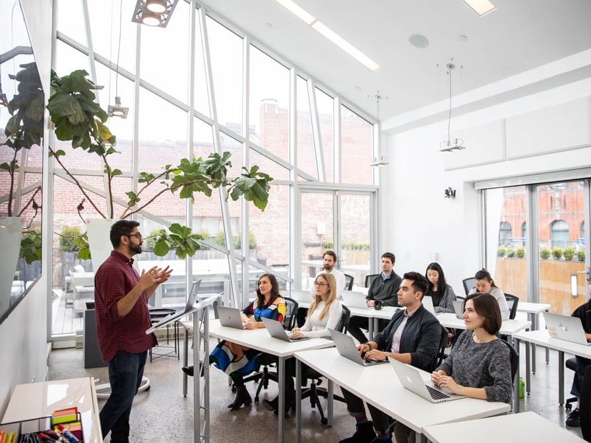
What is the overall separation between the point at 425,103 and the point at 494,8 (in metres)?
2.59

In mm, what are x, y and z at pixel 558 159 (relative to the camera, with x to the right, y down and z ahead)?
(3473, -814, 5864)

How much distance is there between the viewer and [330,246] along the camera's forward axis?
28.4 ft

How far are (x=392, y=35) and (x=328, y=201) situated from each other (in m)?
3.32

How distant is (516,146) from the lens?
20.9 ft

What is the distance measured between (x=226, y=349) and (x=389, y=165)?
19.0 ft

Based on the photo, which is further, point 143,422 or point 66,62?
point 66,62

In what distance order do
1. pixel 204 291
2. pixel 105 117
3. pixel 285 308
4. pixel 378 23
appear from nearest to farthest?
pixel 105 117 → pixel 285 308 → pixel 378 23 → pixel 204 291

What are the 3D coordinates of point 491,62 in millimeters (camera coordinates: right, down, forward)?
(2661, -2150, 6041)

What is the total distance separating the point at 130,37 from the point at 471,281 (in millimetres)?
6372

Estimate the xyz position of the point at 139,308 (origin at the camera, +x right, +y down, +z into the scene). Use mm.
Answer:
(-1110, 618, 3236)

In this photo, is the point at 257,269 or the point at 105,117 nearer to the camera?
the point at 105,117

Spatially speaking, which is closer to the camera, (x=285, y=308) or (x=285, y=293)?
(x=285, y=308)

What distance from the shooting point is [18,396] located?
2.31 meters

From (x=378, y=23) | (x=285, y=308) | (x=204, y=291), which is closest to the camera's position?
(x=285, y=308)

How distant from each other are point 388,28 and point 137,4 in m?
3.63

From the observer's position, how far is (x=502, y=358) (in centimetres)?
252

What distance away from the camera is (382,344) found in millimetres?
3587

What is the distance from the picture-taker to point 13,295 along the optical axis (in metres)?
2.01

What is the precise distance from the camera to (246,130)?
784 cm

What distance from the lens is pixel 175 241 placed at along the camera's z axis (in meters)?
4.96

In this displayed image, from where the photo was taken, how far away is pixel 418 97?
7556 mm

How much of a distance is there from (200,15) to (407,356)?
667 centimetres
